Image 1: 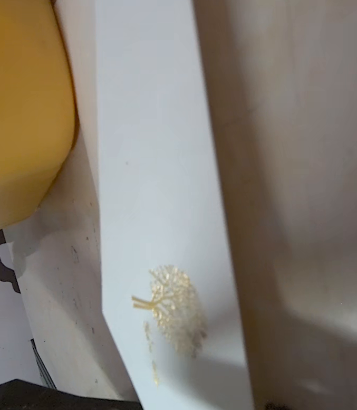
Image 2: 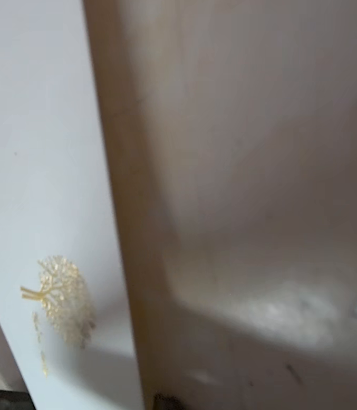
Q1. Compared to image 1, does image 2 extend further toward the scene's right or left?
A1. right

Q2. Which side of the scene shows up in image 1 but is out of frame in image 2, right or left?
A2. left

